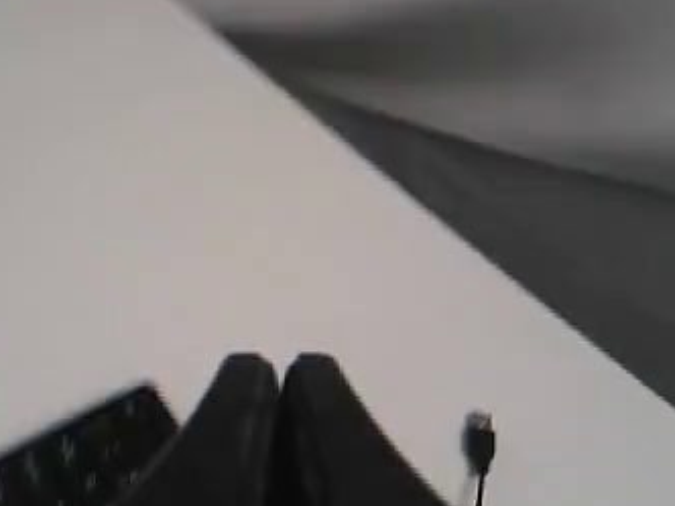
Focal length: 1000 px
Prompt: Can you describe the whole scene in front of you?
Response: Most of the view is a plain, pale surface whose edge runs diagonally, with a grey area beyond it at the upper right. Your two dark gripper fingers reach in from the bottom and sit close together. A blurry black object with light markings, probably a keyboard, is to their left, and a cable end with a metal tip is to their right.

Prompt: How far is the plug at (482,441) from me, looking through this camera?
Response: roughly 56.5 centimetres

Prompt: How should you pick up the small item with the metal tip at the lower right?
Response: Grip it gently by its dark body just behind the metal tip, without bending the tip or tugging on the thin cord.

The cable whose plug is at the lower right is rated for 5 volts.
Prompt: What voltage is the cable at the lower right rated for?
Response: It is rated for 5 volts.

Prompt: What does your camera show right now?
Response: A pale surface with a keyboard-like black object at the lower left, a cable plug at the lower right, and two dark gripper fingers between them.

